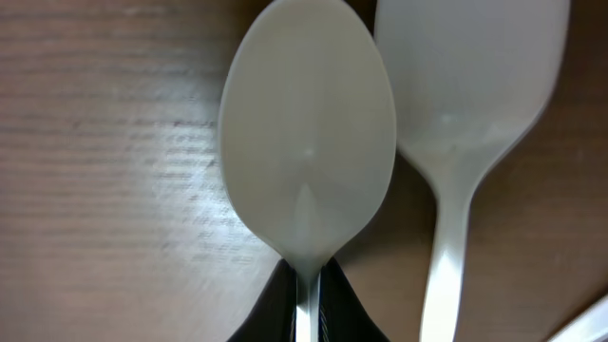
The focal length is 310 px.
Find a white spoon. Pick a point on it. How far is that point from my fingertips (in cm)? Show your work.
Where the fingertips would meet: at (300, 282), depth ≈ 9.5 cm
White spoon: at (309, 162), depth ≈ 7.7 cm
Forward = object depth - fingertip depth = 7.7 - 9.5 = -1.8 cm
Right of the fingertips ≈ 0.2 cm
Down from the fingertips ≈ -3.7 cm
Straight-line distance = √(forward² + right² + down²) = √((-1.8)² + 0.2² + (-3.7)²) = 4.1 cm
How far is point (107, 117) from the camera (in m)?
0.075
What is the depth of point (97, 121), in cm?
7.6
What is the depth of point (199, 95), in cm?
7.3
